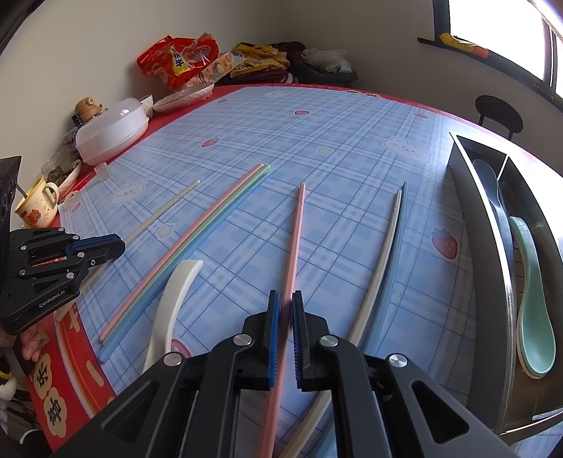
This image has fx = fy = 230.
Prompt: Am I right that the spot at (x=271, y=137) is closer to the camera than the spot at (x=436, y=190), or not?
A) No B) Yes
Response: A)

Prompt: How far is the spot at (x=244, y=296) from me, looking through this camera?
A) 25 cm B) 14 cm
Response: B)

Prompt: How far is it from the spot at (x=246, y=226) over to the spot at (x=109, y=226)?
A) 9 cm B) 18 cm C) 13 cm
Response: B)

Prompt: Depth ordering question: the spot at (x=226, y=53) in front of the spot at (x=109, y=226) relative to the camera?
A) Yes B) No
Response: B)

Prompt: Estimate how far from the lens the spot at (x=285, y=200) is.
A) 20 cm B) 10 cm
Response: A)

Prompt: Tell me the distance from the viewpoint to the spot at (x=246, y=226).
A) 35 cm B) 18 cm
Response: B)

